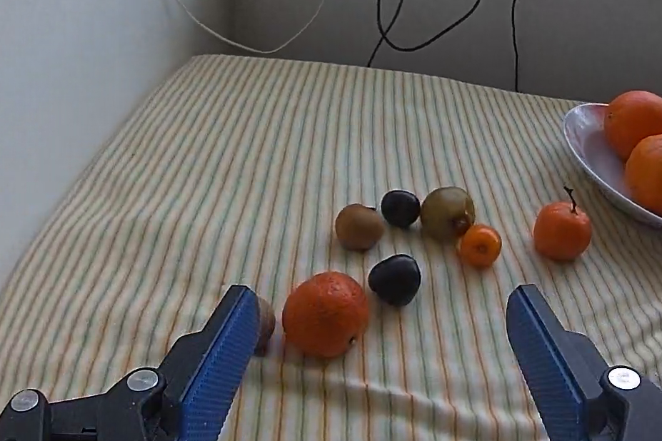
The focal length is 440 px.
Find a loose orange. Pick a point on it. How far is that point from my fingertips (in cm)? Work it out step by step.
Where the fingertips would meet: at (382, 291), depth ≈ 13.1 cm
Loose orange: at (325, 322), depth ≈ 17.5 cm
Ahead = object depth − fingertip depth = 17.5 − 13.1 = 4.4 cm
Right of the fingertips ≈ -2.4 cm
Down from the fingertips ≈ 2.6 cm
Distance = √(ahead² + right² + down²) = √(4.4² + (-2.4)² + 2.6²) = 5.6 cm
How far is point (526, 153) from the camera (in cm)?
35.2
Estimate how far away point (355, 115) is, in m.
0.362
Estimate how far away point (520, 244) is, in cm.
26.7
